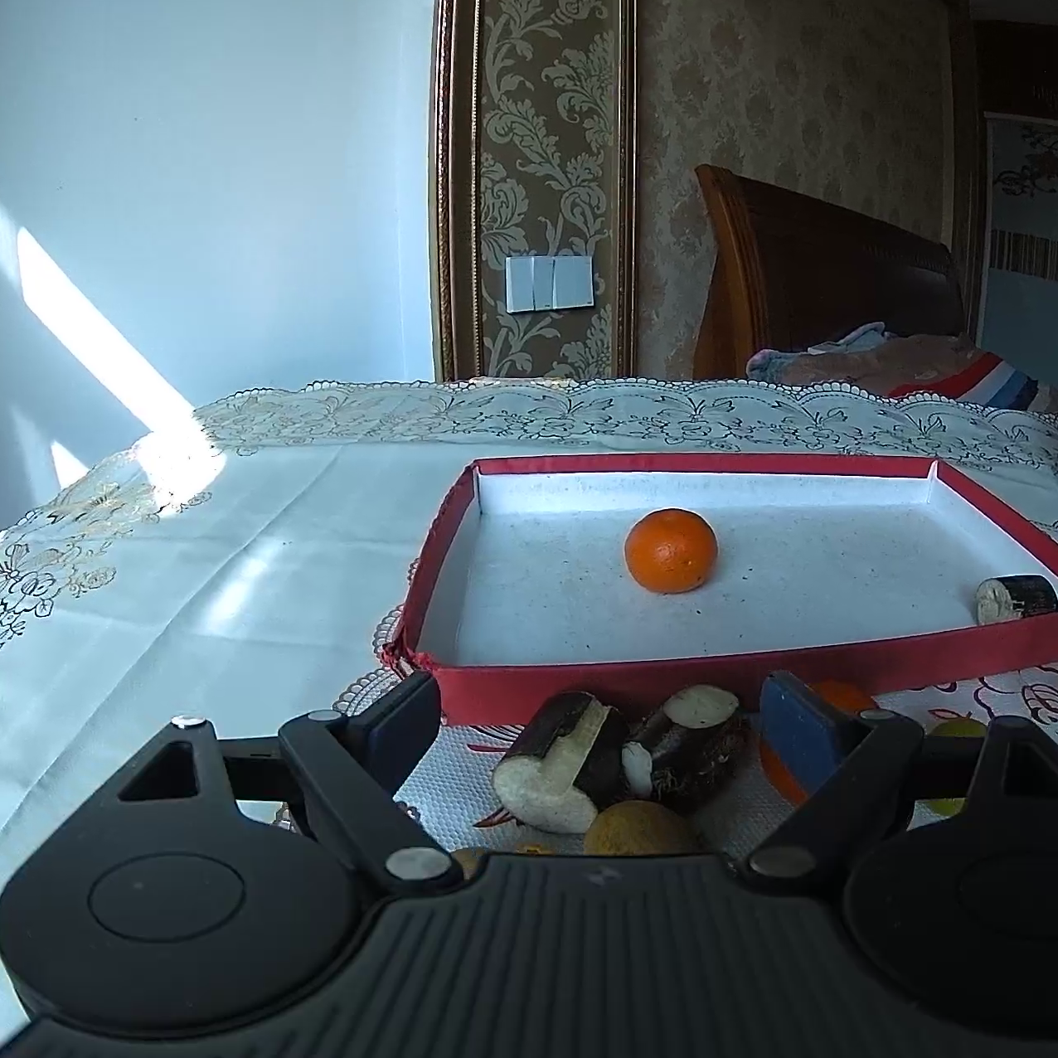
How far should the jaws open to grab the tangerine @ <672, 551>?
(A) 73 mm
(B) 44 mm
(B)
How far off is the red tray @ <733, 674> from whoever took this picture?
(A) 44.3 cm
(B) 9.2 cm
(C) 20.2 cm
(C)
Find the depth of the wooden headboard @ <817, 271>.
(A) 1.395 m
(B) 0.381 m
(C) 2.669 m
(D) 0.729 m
(A)
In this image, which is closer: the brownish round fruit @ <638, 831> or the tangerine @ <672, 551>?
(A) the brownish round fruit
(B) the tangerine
(A)
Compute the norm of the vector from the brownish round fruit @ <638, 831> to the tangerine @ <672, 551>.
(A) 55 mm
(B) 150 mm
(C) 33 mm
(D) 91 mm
(B)
